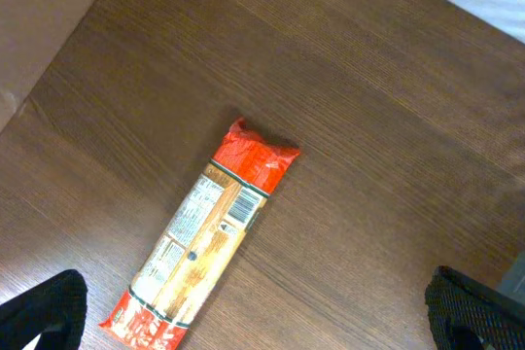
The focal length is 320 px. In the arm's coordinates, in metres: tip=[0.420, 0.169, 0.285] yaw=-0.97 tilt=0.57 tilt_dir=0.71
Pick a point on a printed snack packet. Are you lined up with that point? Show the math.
Printed snack packet: pixel (165, 296)
Spot straight below the gripper: (284, 229)
Gap right in the picture: about -0.134 m
Gap up in the picture: about -0.075 m
Picture right, in the arm's axes = (cos(yaw), sin(yaw)) = (cos(-0.97), sin(-0.97)) = (0.565, -0.825)
Picture up, in the arm's axes = (-sin(yaw), cos(yaw)) = (0.825, 0.565)
Move = gap right * picture right + gap up * picture up = -0.134 * (0.565, -0.825) + (-0.075) * (0.825, 0.565) = (-0.138, 0.068) m
Target = tip + move = (0.420, 0.169) + (-0.138, 0.068) = (0.282, 0.237) m
Length of the move = sqrt((-0.138)^2 + 0.068^2) = 0.154 m
Lined up (within 0.02 m)? 0.154 >= 0.02, so no
